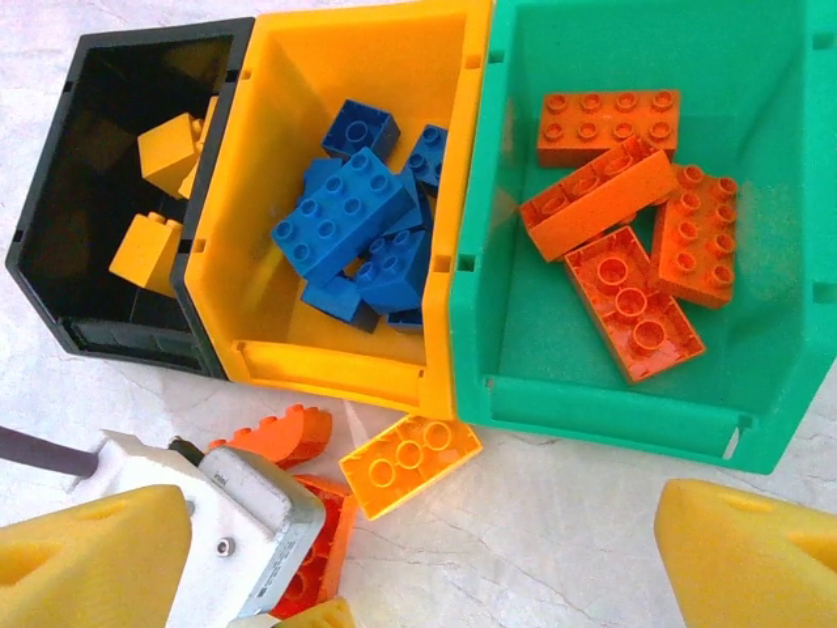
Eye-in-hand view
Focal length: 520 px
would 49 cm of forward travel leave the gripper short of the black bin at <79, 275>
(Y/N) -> N
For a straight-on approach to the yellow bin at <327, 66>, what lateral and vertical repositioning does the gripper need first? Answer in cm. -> left by 4.7, up by 7.1
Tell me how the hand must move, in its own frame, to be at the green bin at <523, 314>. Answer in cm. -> right by 5.3, down by 3.9, forward by 16.1
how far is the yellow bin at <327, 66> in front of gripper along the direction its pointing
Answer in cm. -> 22.9
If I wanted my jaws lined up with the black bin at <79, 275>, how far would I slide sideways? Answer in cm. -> left by 19.8
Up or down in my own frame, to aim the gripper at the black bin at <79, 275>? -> down
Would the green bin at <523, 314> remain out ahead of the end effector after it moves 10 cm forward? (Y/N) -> Y
